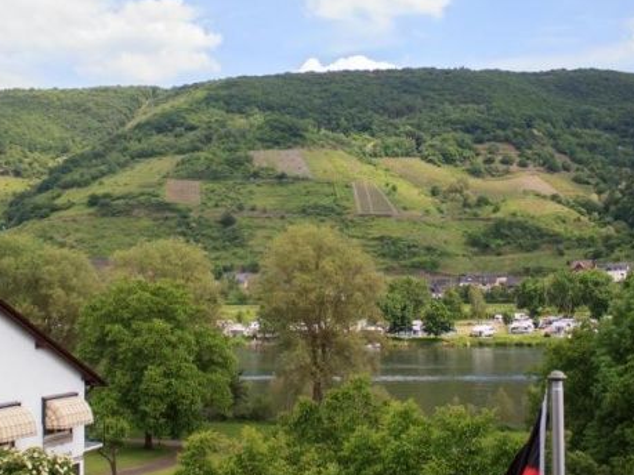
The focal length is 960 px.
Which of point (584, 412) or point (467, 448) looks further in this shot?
point (584, 412)

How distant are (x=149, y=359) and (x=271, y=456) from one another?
22650mm

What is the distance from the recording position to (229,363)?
158 feet

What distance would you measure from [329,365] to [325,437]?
22.9m

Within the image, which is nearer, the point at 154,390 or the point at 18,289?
the point at 154,390

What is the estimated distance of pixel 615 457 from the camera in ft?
84.6

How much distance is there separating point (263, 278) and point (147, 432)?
11240mm

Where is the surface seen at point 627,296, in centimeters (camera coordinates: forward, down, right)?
(3097, 181, 970)

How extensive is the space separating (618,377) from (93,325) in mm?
25522

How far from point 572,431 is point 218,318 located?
29.7m

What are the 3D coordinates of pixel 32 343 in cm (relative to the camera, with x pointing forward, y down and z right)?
(2596, 290, -779)

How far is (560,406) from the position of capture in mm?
9248

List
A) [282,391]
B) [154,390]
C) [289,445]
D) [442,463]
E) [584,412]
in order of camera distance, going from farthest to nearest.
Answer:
[282,391] → [154,390] → [584,412] → [289,445] → [442,463]

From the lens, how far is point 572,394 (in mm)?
32934

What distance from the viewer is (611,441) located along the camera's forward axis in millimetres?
28021

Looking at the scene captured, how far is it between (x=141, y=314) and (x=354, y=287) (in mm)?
11025

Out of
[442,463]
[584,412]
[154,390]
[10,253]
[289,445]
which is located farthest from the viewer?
[10,253]

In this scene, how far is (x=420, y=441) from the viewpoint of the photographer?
825 inches

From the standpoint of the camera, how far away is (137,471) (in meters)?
37.8

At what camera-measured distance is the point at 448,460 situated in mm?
20487

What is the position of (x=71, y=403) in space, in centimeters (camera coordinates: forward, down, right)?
(2683, 468, -692)

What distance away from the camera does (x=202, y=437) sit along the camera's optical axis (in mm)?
20739

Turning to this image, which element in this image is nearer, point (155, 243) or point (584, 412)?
point (584, 412)
